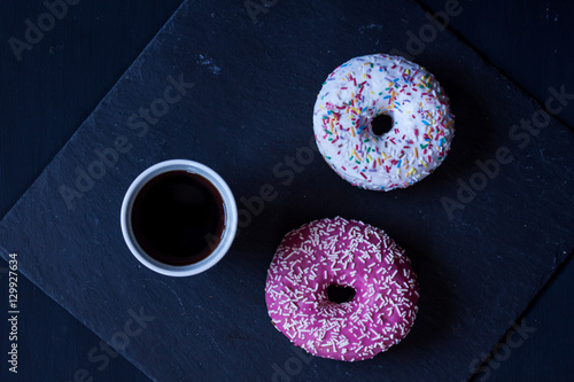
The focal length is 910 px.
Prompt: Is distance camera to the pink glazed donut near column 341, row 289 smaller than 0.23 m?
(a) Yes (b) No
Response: b

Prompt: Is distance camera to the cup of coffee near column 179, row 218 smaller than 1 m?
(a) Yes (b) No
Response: a

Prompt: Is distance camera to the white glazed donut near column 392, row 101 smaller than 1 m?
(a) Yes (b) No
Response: a

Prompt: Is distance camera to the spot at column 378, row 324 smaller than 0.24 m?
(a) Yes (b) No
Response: b

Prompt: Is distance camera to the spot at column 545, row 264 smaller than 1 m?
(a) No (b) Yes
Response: b

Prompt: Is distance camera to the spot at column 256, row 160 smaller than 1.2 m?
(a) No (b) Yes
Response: b

